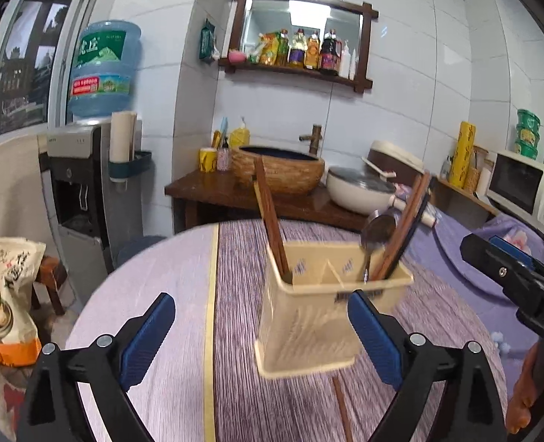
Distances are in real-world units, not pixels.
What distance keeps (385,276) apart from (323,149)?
1.008 meters

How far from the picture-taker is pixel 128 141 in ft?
1.978

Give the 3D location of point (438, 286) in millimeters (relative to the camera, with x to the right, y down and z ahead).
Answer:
(414, 157, 439)

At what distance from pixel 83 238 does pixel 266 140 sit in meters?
0.971

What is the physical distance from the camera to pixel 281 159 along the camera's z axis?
755 mm

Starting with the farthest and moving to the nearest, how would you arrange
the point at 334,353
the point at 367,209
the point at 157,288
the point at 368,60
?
the point at 368,60 → the point at 367,209 → the point at 157,288 → the point at 334,353

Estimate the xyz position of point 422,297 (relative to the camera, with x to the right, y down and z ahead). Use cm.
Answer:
(33.3, 16.2, 40.2)

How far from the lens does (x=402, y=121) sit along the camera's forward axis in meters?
1.004

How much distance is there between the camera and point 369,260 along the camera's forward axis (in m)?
0.247

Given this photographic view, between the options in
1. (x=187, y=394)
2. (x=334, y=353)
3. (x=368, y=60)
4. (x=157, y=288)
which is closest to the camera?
(x=187, y=394)

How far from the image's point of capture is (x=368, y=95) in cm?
97.9

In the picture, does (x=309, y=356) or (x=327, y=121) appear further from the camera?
(x=327, y=121)

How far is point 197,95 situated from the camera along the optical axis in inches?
34.11

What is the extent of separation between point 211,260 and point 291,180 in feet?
1.528

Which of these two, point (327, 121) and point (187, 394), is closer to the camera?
point (187, 394)

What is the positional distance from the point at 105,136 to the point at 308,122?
91.6cm

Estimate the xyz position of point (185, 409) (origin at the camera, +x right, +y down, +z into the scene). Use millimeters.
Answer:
(-89, 201, 169)

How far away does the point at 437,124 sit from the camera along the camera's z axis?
3.165 ft

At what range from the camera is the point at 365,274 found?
0.800ft

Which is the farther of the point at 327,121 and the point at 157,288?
the point at 327,121

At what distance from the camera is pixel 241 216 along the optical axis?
99.0 centimetres

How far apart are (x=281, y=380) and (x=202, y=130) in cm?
107.5

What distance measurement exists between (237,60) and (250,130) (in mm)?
383
